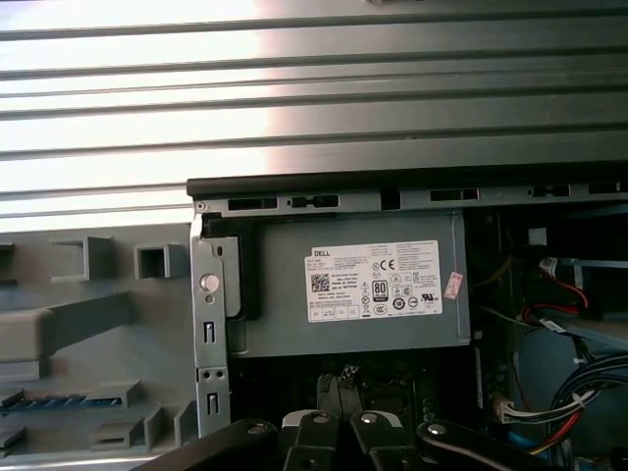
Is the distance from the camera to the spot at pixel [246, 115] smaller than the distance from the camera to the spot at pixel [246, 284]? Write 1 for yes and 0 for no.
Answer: 0
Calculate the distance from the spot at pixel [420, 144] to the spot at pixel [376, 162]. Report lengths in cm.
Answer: around 4.8 cm
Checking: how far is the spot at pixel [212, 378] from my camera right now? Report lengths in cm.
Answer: around 20.6 cm
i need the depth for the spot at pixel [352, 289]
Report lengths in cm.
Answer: around 22.3 cm
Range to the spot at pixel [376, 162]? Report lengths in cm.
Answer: around 38.4 cm
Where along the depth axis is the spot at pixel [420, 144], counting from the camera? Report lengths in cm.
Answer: around 38.6 cm
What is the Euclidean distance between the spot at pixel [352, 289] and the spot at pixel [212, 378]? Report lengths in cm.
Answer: around 9.0 cm
